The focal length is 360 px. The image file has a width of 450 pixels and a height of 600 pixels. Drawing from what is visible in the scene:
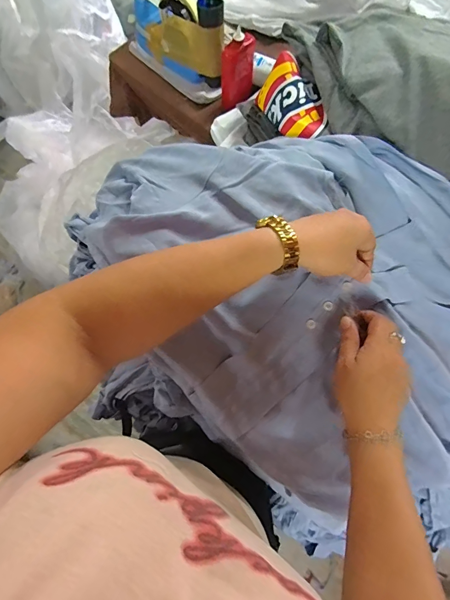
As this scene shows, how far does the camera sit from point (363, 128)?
0.464 meters

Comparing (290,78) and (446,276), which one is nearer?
(446,276)

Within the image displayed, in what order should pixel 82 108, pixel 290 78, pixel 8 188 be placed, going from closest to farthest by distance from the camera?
pixel 290 78, pixel 82 108, pixel 8 188

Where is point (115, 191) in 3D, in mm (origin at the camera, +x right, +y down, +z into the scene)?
(-123, -122, 401)

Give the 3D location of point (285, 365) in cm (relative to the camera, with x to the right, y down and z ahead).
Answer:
(6.9, 7.4, 40.5)

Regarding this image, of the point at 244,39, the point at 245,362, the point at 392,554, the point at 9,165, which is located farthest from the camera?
the point at 9,165

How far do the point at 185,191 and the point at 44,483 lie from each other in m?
0.314

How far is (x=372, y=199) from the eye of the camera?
421mm

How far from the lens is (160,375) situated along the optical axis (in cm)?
44.5

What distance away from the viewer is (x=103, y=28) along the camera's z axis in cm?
139.8

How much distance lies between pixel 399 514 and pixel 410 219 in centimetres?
30.2

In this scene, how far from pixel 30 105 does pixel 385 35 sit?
1.434 metres

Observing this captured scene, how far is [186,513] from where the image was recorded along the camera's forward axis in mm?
227

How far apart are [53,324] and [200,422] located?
27.9 centimetres

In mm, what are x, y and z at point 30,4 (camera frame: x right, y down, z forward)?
(-670, -1017, 1225)

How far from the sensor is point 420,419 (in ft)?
1.330

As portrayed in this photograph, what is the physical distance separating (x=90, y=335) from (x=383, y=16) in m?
0.578

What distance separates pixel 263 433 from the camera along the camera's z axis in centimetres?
41.2

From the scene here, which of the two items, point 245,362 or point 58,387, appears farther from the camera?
point 245,362

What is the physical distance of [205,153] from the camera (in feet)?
1.403

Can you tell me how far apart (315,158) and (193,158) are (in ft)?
0.502

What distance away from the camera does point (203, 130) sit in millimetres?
597

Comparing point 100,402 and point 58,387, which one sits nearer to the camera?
point 58,387
